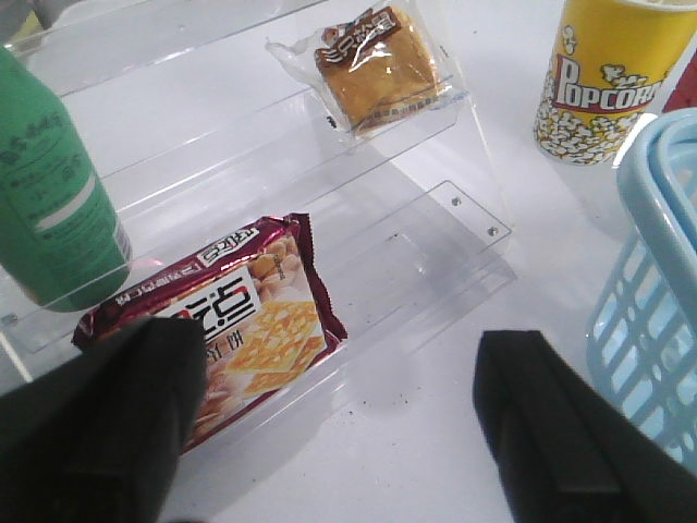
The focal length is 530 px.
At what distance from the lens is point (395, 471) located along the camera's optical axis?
36.2cm

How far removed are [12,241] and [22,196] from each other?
3.3 cm

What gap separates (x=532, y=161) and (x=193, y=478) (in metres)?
0.423

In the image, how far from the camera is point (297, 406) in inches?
15.26

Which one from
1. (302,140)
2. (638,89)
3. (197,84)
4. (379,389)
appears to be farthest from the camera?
(197,84)

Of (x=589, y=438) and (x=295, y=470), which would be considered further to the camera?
(x=295, y=470)

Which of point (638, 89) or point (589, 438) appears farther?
point (638, 89)

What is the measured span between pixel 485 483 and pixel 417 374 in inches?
3.36

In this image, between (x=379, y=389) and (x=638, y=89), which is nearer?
(x=379, y=389)

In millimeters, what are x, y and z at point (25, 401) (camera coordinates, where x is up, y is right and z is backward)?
(-23, -46, -76)

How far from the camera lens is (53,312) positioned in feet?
1.000

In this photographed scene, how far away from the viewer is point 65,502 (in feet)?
0.233

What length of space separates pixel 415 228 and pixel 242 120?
0.233 metres

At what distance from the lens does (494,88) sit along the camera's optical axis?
630 millimetres

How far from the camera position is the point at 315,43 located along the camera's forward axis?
0.382 meters

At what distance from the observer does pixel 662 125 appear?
0.297 metres

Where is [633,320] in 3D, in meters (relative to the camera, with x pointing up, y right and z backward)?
(-0.051, 0.175, -0.332)

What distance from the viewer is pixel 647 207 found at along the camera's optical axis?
10.45 inches

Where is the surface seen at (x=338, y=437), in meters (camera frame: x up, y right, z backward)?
(-0.140, -0.008, -0.375)

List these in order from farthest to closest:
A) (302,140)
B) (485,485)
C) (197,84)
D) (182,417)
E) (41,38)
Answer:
1. (197,84)
2. (302,140)
3. (485,485)
4. (41,38)
5. (182,417)

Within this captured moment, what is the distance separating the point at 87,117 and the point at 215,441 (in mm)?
403

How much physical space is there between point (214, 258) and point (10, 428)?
250 mm

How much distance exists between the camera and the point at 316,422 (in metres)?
0.381
